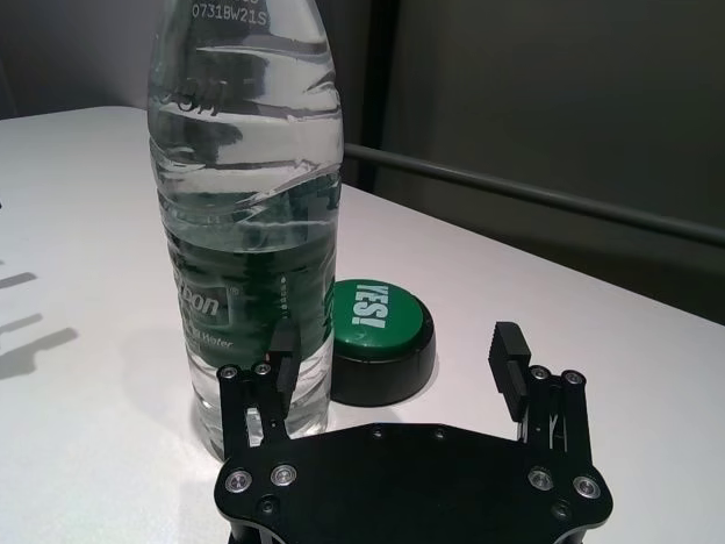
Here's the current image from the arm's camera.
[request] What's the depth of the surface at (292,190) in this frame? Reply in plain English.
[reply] The surface at (292,190) sits 143 mm from the camera.
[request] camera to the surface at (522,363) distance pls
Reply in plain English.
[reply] The surface at (522,363) appears at a camera distance of 154 mm.
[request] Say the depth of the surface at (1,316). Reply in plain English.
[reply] The image puts the surface at (1,316) at a depth of 296 mm.
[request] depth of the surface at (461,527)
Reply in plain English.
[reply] The surface at (461,527) is at a depth of 91 mm.
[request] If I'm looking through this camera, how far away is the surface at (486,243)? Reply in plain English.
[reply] The estimated depth of the surface at (486,243) from the camera is 437 mm.
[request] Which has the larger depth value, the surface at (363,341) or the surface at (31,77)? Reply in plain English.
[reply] From the camera's viewpoint, the farther of the surface at (363,341) and the surface at (31,77) is the surface at (31,77).
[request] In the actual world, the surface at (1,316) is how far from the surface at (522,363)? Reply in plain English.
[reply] From the surface at (1,316) to the surface at (522,363) it is 322 mm.
